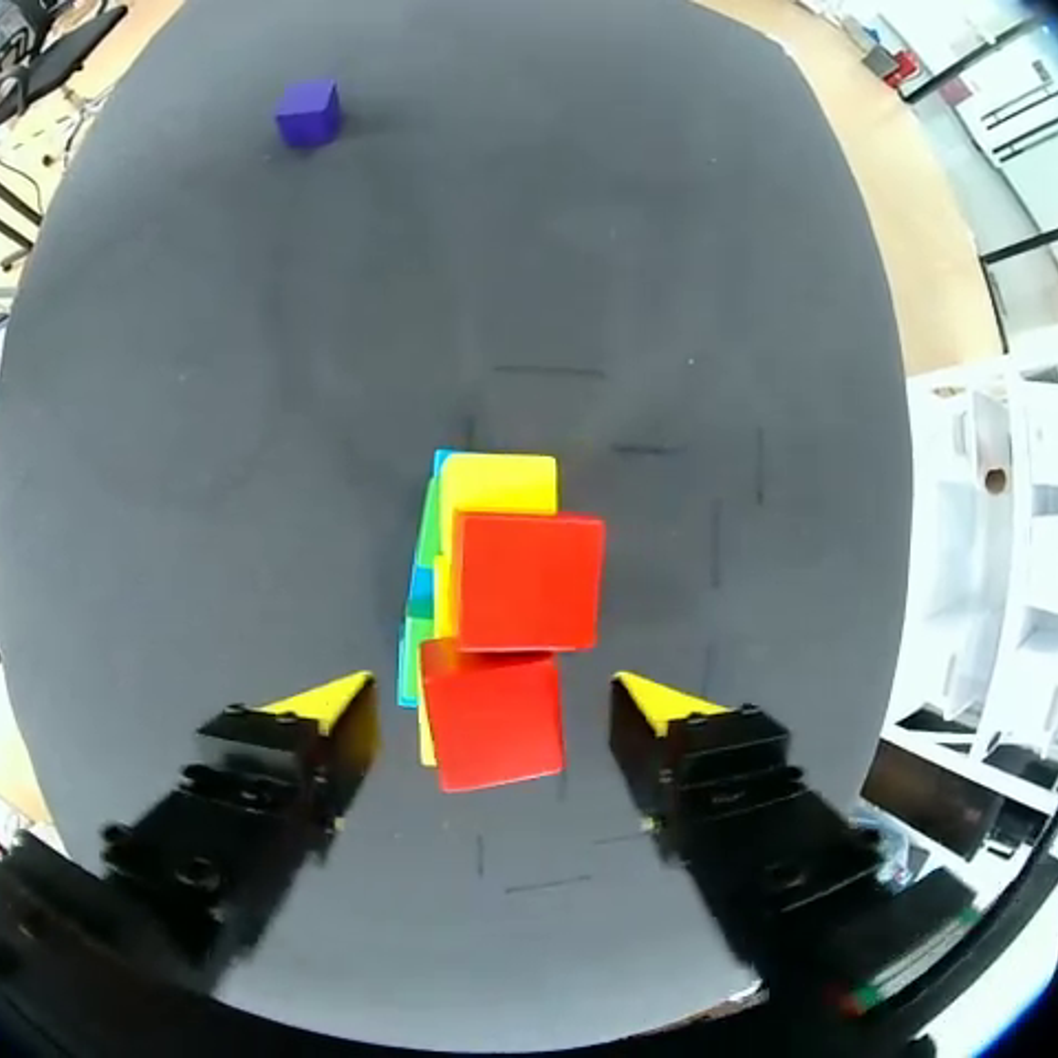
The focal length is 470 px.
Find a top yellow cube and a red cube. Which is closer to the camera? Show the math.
Top yellow cube: at (488, 483), depth ≈ 12.3 cm
Red cube: at (527, 571), depth ≈ 9.5 cm
Comparison: 9.5 < 12.3
Closer to the camera: red cube
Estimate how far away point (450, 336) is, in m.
0.205
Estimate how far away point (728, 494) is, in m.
0.230
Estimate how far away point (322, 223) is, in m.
0.192
